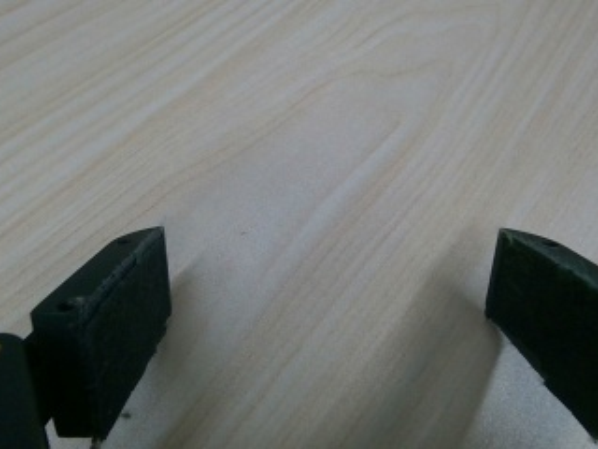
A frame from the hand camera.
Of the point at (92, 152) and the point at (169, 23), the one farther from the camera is the point at (169, 23).
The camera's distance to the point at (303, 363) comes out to 97 mm.
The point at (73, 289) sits 64 mm from the camera.
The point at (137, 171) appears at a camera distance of 119 mm.
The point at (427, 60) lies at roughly 140 mm from the camera.
